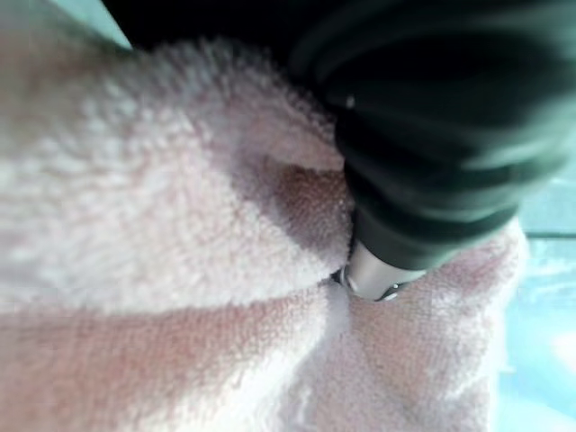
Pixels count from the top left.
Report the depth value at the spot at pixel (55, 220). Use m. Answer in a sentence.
The depth is 0.07m.
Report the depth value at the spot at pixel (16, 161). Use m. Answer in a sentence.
The depth is 0.06m.
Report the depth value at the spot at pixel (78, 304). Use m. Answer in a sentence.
The depth is 0.08m.
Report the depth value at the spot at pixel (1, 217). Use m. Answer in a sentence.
The depth is 0.06m.
